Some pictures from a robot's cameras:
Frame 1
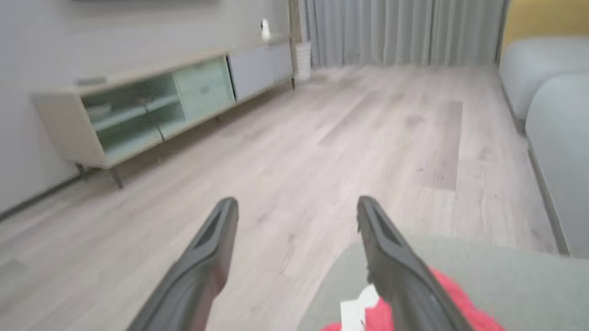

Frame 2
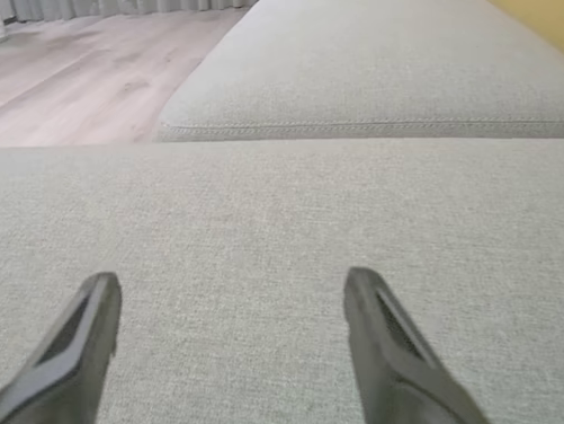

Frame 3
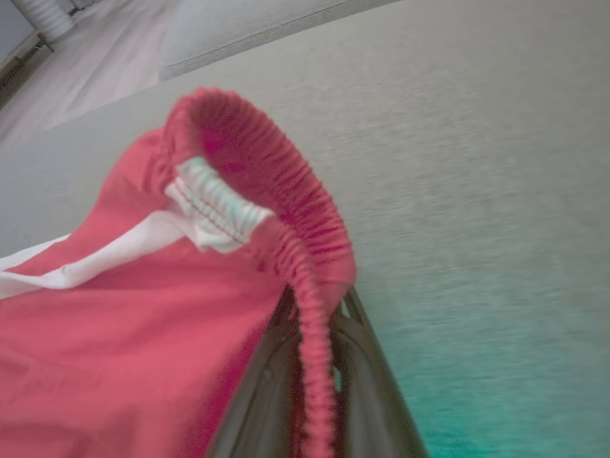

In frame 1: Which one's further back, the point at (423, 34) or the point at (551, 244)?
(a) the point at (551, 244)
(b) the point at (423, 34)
(b)
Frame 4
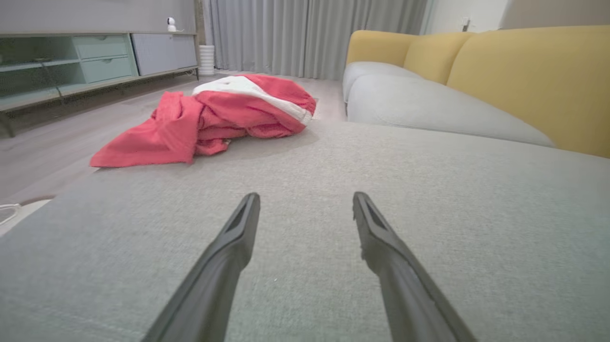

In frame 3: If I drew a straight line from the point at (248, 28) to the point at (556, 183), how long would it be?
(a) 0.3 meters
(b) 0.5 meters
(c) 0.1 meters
(b)
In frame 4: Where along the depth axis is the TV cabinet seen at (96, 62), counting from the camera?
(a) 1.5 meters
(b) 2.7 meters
(a)
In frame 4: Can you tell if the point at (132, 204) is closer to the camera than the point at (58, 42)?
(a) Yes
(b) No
(a)
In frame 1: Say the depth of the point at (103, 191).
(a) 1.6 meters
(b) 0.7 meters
(a)
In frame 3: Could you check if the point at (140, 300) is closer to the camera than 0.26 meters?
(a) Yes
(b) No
(a)
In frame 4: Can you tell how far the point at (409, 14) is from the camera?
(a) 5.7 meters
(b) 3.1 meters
(b)
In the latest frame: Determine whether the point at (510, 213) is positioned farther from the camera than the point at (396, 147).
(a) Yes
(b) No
(b)
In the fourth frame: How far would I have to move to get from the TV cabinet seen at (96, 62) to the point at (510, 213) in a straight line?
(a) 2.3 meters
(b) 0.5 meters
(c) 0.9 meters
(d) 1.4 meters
(a)
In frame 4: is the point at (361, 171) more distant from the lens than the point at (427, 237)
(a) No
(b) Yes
(b)
